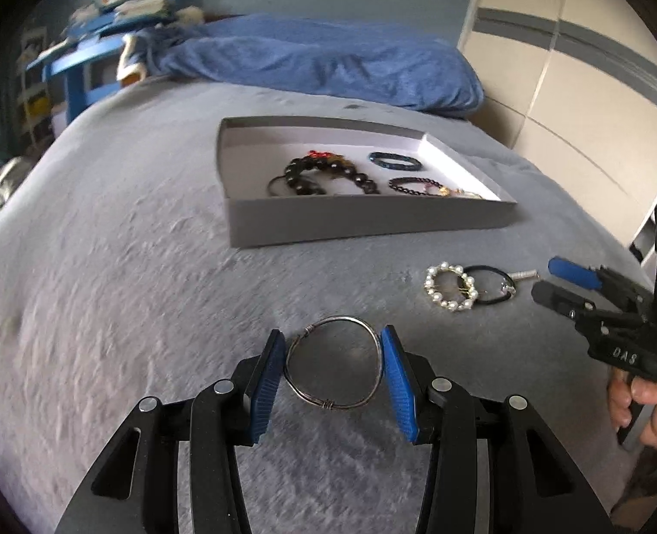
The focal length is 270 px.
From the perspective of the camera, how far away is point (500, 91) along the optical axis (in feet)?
3.726

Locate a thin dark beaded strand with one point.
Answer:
(414, 185)

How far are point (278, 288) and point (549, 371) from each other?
0.636 feet

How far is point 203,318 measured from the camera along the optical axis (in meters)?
0.124

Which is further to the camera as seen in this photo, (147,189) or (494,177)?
(494,177)

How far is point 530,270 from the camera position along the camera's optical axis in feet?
0.692

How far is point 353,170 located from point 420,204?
3.46 inches

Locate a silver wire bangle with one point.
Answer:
(334, 363)

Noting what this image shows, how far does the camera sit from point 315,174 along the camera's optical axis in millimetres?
248

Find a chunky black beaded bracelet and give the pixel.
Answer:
(330, 175)

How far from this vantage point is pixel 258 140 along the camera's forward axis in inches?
11.01

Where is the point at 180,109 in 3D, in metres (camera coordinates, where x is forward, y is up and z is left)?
(0.389, 0.304, 0.286)

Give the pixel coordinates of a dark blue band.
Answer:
[392, 160]

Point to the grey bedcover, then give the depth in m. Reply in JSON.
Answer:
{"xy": [140, 287], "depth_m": 0.126}

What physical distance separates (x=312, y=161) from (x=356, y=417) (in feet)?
0.712

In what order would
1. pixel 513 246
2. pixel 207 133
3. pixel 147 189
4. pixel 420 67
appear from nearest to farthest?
pixel 147 189 → pixel 513 246 → pixel 207 133 → pixel 420 67

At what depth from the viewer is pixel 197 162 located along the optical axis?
23.6cm

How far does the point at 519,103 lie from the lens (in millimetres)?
1034

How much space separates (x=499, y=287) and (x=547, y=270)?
0.110 m

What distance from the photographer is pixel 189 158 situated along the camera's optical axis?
0.795ft

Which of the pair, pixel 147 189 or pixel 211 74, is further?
pixel 211 74

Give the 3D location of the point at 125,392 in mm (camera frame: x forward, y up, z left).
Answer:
(85, -57, 93)
